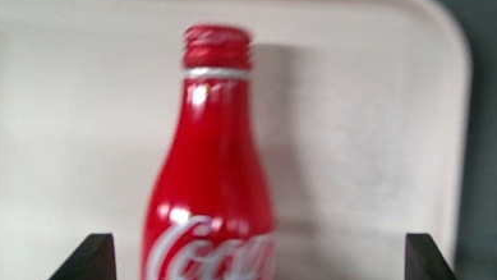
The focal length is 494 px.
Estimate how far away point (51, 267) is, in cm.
25.7
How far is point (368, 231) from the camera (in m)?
0.218
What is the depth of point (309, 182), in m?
0.227
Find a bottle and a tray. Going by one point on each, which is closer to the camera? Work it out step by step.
Bottle: at (210, 188), depth ≈ 18.6 cm
Tray: at (382, 99), depth ≈ 22.3 cm
Compare the depths: 18.6 < 22.3
Answer: bottle
